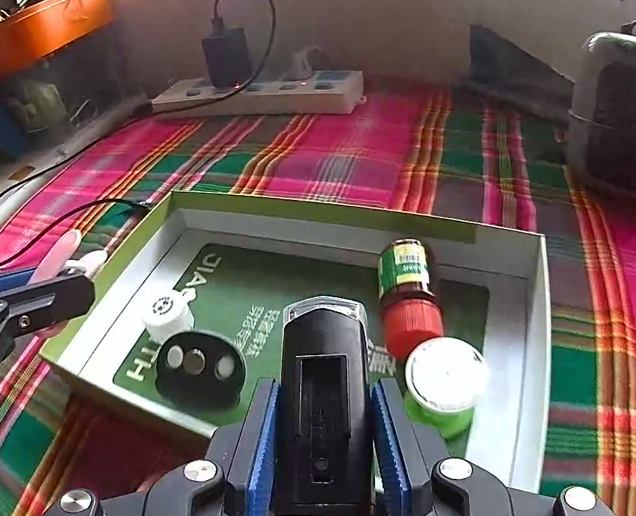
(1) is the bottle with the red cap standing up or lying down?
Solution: lying down
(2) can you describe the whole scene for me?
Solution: a gripper with blue pads is holding a black object over a shallow green and white box with a few small containers and a black oval thing in it. the box sits on a colorful plaid cloth. behind it there's a white power strip with a black adapter plugged in, plus a few things around the edges.
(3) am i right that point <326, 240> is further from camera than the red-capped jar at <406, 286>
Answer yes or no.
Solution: yes
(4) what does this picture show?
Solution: a robot-style gripper holding a black object above an open box of small items on a plaid cloth.
